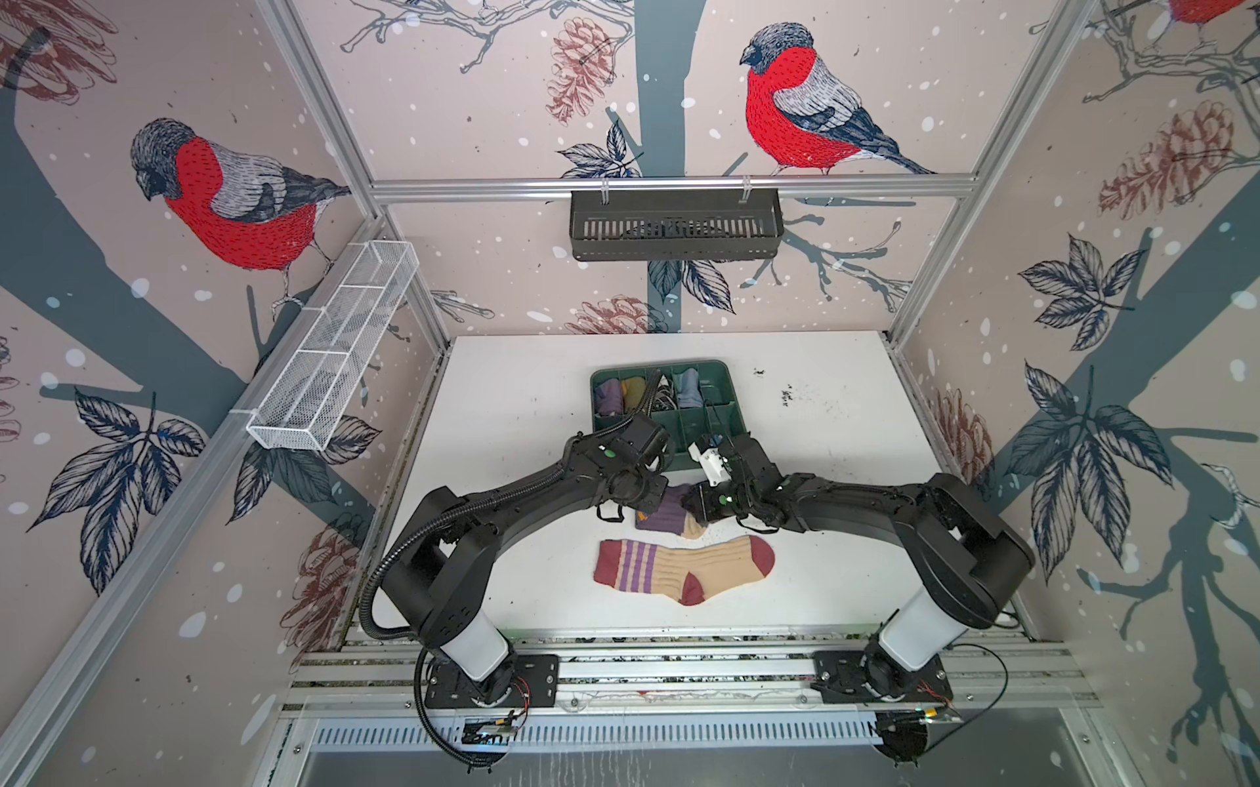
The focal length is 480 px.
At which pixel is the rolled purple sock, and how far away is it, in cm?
(612, 395), 102.3 cm
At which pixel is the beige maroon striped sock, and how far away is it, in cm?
(689, 574), 84.4 cm
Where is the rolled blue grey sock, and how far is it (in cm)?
(690, 395), 102.1 cm
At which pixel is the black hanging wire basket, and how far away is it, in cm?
(659, 229), 107.4 cm
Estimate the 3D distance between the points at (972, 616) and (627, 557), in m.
0.540
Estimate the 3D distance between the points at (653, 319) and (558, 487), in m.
0.738
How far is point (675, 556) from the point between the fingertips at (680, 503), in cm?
9.5
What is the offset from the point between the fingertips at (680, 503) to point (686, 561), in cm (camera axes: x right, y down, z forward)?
0.7, 9.5, -3.9
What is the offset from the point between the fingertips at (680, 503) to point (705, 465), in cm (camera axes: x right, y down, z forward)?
3.9, -8.2, -5.7
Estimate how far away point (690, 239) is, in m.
1.066
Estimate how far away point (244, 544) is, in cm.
67.2
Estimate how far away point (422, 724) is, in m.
0.694
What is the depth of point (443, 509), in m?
0.465
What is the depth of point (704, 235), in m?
1.062
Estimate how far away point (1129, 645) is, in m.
0.666
